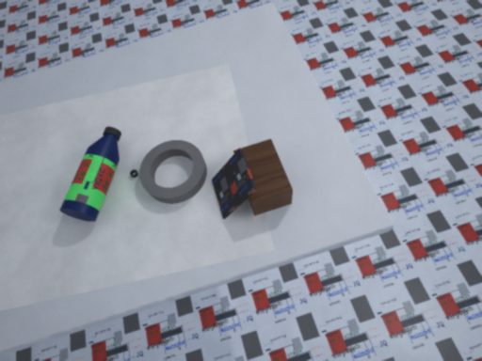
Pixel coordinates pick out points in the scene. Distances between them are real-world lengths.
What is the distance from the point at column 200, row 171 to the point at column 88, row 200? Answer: 18.6 cm
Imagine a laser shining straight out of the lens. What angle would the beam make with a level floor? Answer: 63 degrees
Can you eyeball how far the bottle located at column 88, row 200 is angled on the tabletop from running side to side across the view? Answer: 79 degrees
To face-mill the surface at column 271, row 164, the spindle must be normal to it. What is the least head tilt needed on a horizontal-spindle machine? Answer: 90 degrees
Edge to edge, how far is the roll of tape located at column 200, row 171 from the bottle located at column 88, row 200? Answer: 4.5 cm
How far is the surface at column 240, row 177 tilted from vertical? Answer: 40 degrees
